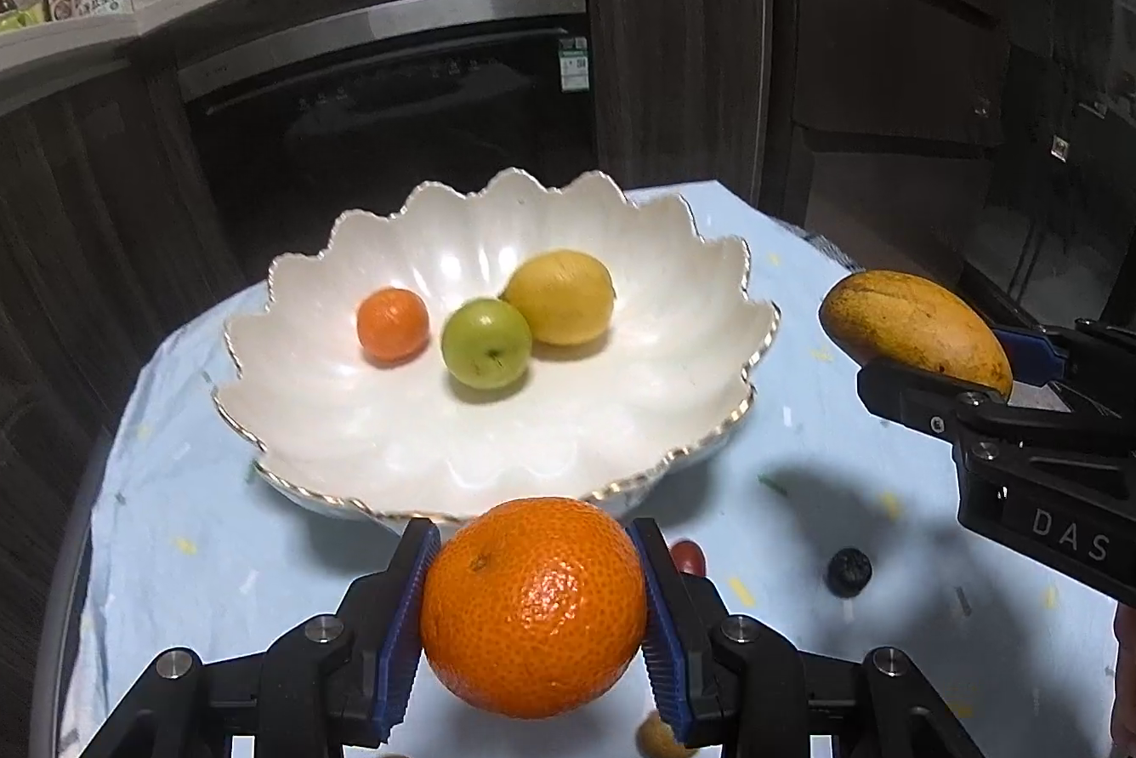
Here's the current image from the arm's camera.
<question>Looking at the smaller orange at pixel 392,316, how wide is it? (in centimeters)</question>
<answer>4.3cm</answer>
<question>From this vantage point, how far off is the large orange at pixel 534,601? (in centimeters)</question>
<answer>8.3cm</answer>
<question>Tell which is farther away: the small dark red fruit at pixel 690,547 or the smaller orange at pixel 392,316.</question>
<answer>the smaller orange</answer>
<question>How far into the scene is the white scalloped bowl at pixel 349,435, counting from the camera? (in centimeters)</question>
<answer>26.4cm</answer>
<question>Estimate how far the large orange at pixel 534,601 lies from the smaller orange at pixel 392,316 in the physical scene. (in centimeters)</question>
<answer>24.0cm</answer>
